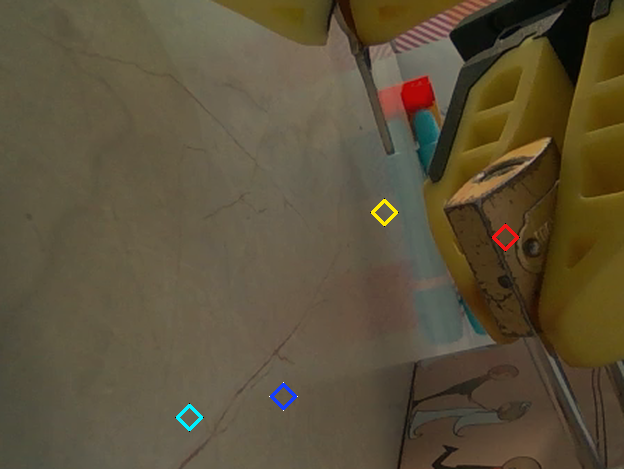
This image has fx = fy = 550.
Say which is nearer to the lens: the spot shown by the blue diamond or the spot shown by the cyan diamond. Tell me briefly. The spot shown by the cyan diamond is closest.
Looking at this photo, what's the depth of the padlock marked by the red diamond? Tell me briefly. Its depth is about 8.7 cm.
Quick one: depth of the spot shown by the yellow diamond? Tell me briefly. Around 25.6 cm.
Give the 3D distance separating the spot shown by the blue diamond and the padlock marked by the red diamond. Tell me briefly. Somewhere around 4.8 cm.
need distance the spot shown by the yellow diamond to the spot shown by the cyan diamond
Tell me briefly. ~19.4 cm
